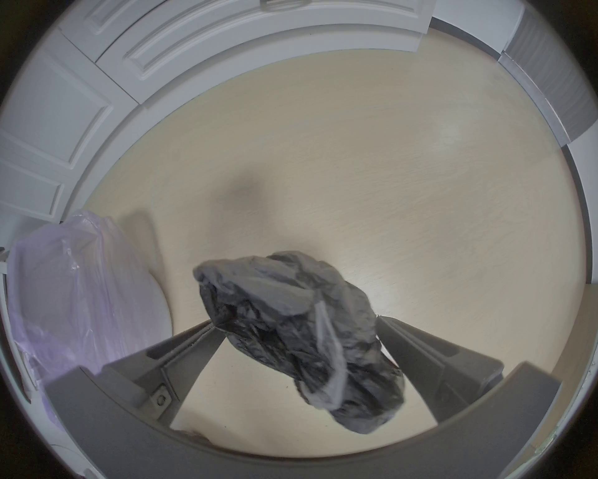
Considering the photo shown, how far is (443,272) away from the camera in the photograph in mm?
176

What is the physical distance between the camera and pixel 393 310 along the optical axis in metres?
0.179

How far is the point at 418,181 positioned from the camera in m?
0.196

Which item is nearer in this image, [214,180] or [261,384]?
[261,384]

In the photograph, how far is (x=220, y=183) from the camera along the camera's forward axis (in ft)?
0.766

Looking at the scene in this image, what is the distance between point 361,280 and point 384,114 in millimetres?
280

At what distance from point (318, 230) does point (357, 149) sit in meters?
0.136

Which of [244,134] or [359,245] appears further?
[244,134]

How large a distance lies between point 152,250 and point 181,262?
0.295 ft

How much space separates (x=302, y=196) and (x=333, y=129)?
127mm

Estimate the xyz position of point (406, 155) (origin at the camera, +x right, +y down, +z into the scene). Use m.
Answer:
(0.167, -0.130, 0.203)

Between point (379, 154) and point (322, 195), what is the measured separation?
11.1 cm

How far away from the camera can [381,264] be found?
18.9cm

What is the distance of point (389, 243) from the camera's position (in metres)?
0.191

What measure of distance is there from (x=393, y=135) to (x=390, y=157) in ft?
0.164

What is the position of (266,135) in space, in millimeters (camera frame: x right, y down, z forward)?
(-54, -172, 236)

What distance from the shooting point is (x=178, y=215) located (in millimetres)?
238

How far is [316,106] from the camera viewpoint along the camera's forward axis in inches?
9.21

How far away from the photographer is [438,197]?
0.621 feet

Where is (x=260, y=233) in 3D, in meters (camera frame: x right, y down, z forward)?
(-0.052, -0.009, 0.213)
